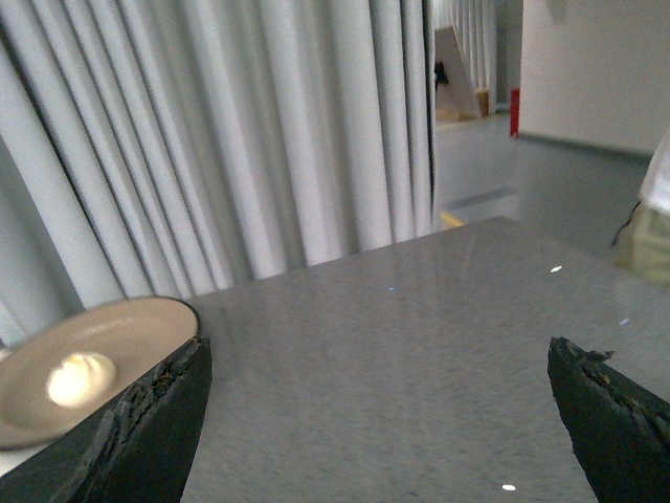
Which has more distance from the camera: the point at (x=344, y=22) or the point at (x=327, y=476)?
the point at (x=344, y=22)
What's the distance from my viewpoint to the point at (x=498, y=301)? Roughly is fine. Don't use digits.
twenty-one inches
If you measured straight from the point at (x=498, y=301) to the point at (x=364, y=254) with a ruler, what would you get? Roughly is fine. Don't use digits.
ten inches
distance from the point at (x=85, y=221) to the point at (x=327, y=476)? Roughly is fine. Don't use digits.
eighteen inches
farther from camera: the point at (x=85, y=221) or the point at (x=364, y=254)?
the point at (x=364, y=254)
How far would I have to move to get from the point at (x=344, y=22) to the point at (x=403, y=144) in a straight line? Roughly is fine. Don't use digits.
seven inches
